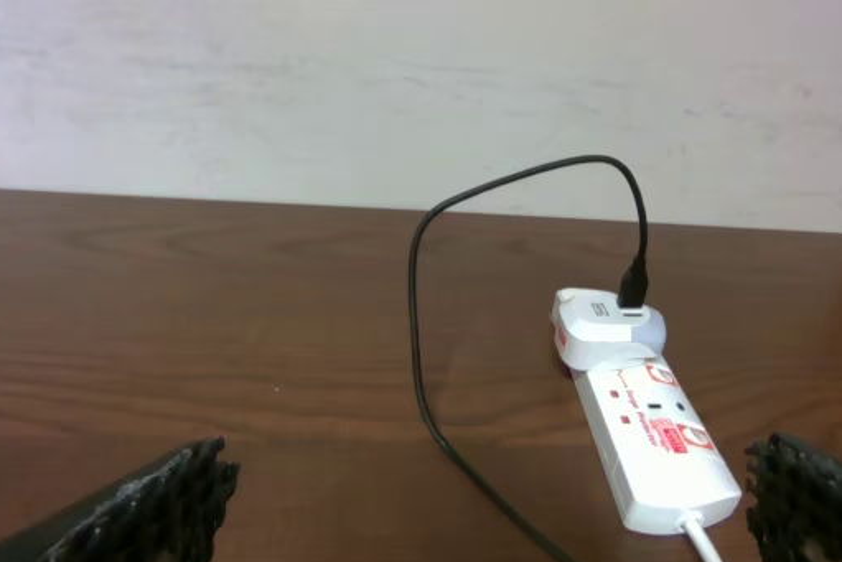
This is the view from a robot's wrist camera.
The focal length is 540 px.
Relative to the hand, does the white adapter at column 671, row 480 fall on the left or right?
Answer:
right
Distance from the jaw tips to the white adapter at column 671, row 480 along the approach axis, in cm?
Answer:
13.7 cm
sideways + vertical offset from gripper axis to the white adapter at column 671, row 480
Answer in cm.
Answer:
9.8 cm to the right; 12.8 cm down
